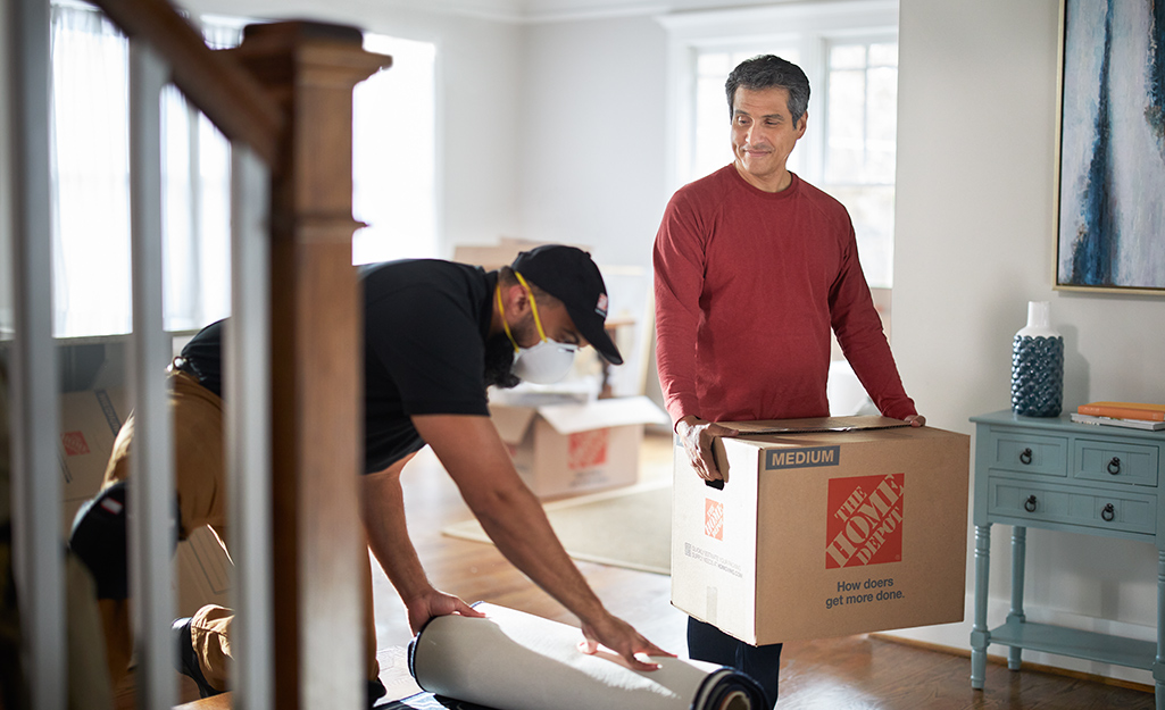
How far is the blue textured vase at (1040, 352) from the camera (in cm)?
273.6
